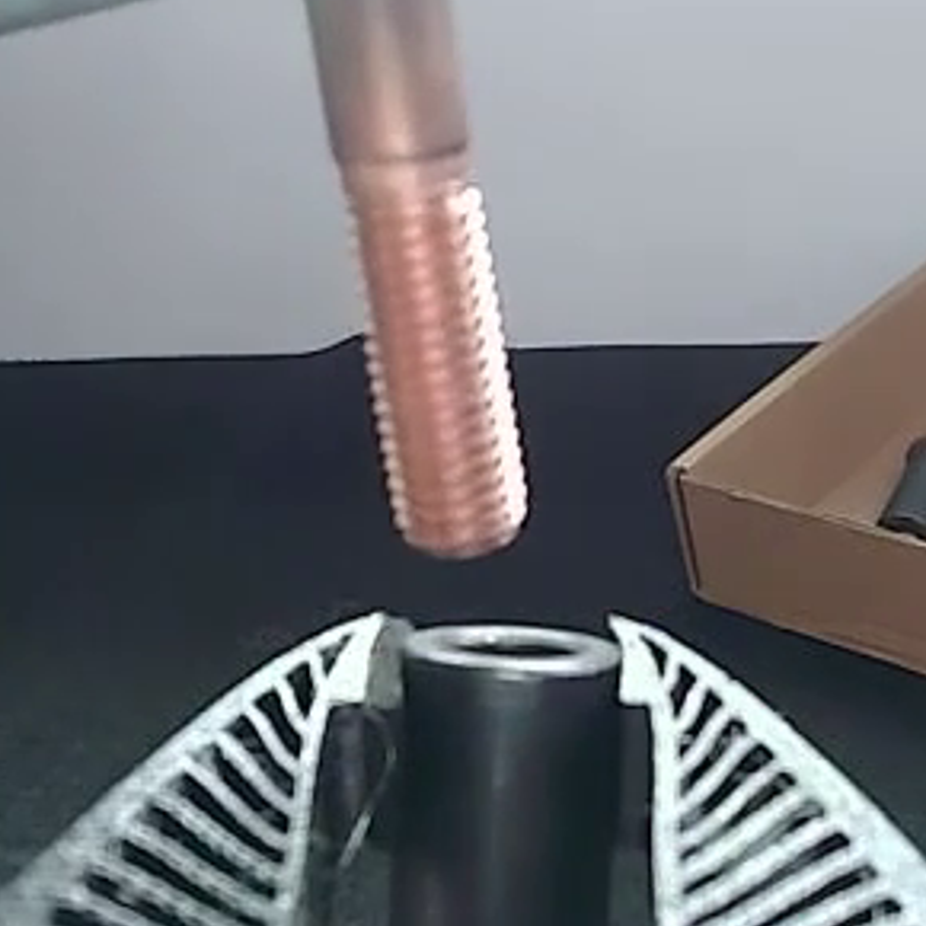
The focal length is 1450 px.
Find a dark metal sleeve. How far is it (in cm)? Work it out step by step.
Position in the image: (512, 710)
Edge pixels: (394, 860), (608, 868)
Span in pixels = sqrt((608 - 394)^2 + (868 - 860)^2) = 214 px
Actual span: about 1.9 cm
Distance from the camera = focal length * actual span / span in pixels = 1450 * 1.9 / 214 = 12.9 cm
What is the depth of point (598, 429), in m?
0.495
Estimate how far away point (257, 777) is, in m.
0.109
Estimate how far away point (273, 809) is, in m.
0.106
